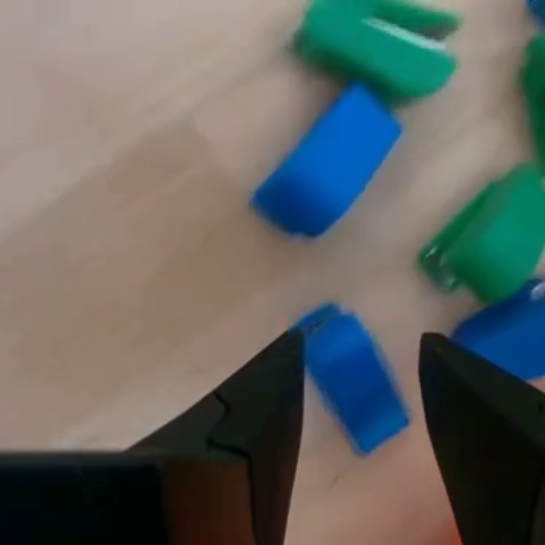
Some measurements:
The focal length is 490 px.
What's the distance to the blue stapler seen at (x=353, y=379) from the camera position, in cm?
About 11.9 centimetres
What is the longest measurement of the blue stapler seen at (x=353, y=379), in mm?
About 39 millimetres
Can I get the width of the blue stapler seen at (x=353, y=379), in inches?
About 0.7 inches
